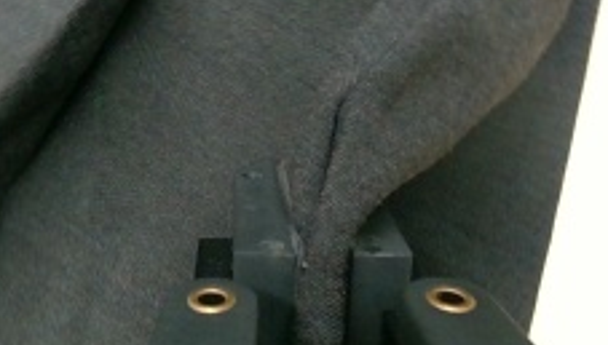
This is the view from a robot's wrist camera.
Check which of the spot at pixel [210, 86] and the spot at pixel [255, 247] is farther from the camera.
Answer:
The spot at pixel [210, 86].
For this image, determine the depth of the cloth seen at [346, 153]. I need it in inches.
Answer:
~3.5 inches.
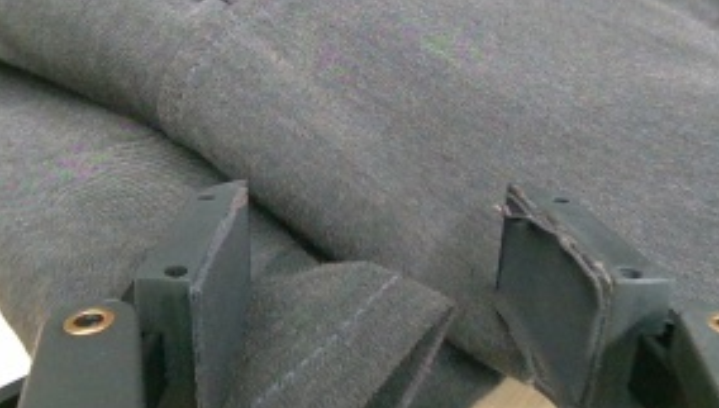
Check which of the spot at pixel [494, 64] and the spot at pixel [186, 145] is farther from the camera.
Answer:
The spot at pixel [494, 64].
For this image, determine the depth of the garment seen at [403, 59]. I need it in inches.
Answer:
~5.9 inches.
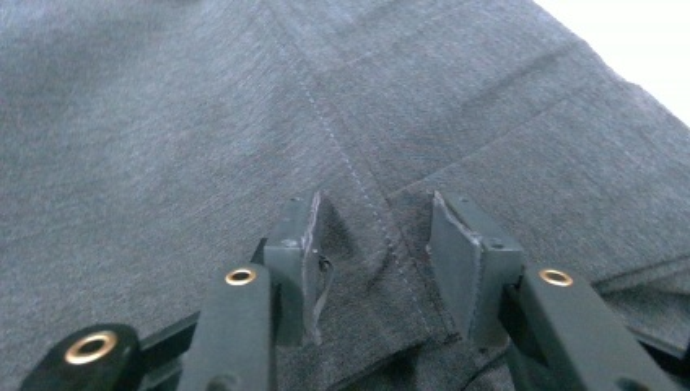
Check which of the spot at pixel [471, 124] and the cloth seen at [161, 123] is farther from the camera.
Answer:
The cloth seen at [161, 123].
For this image, determine the depth of the spot at pixel [30, 194]. I need it in inches.
Answer:
~6.2 inches.
